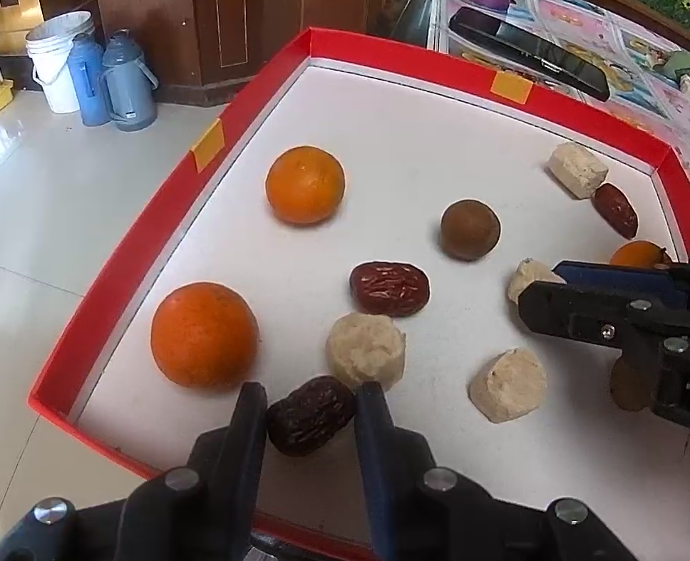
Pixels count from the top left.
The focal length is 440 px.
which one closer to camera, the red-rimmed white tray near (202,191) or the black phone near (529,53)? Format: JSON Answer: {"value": "red-rimmed white tray"}
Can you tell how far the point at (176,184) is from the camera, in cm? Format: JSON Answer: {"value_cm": 15.8}
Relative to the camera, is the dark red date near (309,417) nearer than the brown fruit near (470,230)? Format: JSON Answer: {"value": true}
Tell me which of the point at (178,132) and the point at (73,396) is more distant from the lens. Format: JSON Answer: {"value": "point at (178,132)"}
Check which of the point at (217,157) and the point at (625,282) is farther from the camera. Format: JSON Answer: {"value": "point at (217,157)"}
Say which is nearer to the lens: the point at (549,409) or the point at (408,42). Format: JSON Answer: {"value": "point at (549,409)"}
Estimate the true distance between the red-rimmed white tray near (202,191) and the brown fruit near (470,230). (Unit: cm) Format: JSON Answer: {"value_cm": 11.2}
